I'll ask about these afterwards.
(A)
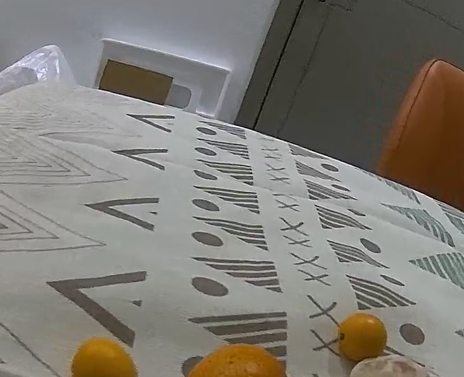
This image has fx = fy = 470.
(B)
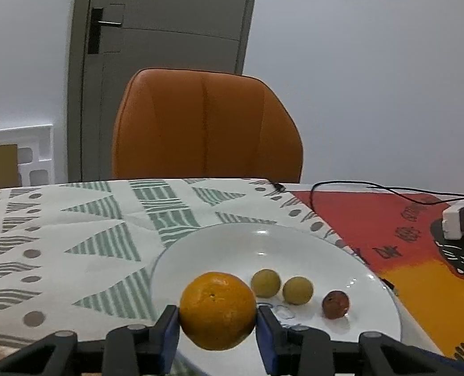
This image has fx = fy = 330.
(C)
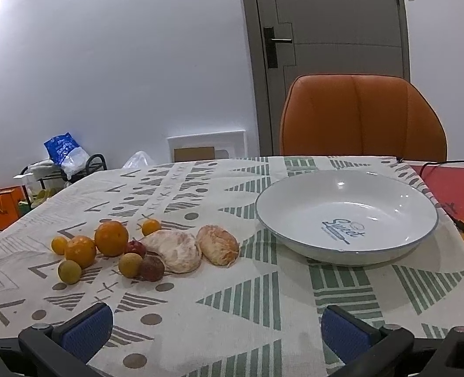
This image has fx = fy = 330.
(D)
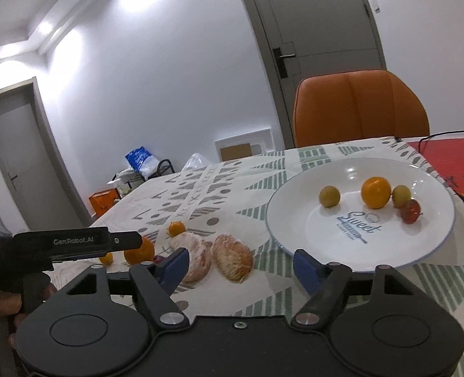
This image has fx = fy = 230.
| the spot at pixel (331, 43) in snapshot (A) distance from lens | 158 centimeters. |
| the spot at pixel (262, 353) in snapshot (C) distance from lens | 21 centimeters. |
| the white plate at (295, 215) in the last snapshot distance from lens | 26 centimeters. |
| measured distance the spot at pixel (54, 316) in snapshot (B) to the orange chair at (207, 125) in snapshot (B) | 63 centimeters. |
